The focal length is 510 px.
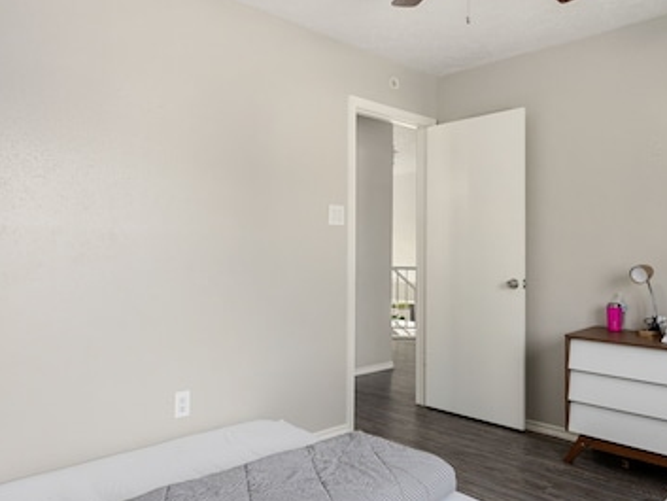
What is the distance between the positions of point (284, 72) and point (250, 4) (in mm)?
385

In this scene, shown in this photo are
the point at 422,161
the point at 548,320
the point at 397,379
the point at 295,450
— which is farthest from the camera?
the point at 397,379

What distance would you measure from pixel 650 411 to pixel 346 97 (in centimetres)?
251

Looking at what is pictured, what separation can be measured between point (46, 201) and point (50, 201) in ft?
0.04

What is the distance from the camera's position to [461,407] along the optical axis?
3.61m

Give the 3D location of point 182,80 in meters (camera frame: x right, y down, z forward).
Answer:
(-0.74, -0.84, 2.57)

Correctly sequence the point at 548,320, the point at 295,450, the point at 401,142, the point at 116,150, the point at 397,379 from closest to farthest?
1. the point at 295,450
2. the point at 116,150
3. the point at 548,320
4. the point at 397,379
5. the point at 401,142

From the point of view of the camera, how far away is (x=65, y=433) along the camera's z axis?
2.21m

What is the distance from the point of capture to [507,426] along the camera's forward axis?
3351 millimetres

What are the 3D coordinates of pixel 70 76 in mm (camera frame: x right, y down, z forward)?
(-1114, -739, 2251)

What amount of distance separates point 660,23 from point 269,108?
2286 mm

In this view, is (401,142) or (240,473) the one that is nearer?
(240,473)

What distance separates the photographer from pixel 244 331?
9.15 feet

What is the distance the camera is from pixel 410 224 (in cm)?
911

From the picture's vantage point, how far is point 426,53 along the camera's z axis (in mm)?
3482

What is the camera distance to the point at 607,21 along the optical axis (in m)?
2.91

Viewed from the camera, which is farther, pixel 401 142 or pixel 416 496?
pixel 401 142

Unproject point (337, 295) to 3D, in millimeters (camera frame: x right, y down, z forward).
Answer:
(34, 293, 3232)

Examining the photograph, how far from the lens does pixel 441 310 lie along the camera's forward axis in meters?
3.75

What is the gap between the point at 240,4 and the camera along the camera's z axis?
2809 millimetres

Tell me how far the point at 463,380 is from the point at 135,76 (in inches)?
111

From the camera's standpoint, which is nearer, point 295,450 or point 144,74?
point 295,450

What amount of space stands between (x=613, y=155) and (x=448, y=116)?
4.22 feet
